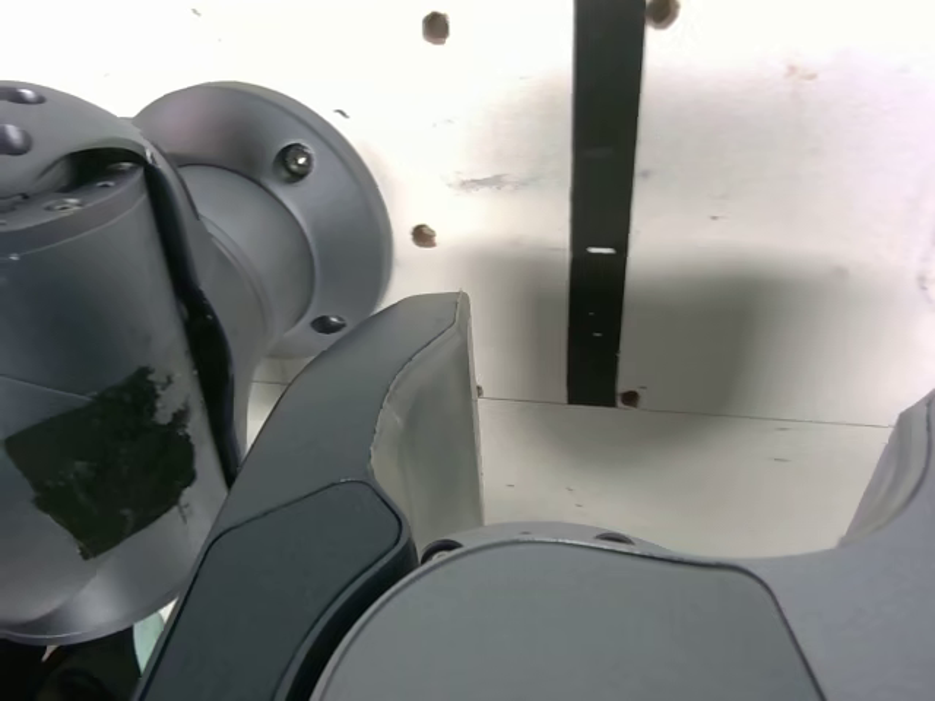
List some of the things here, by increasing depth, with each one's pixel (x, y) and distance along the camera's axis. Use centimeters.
1. black strip: [208, 343]; 14.4 cm
2. black strip: [609, 34]; 16.1 cm

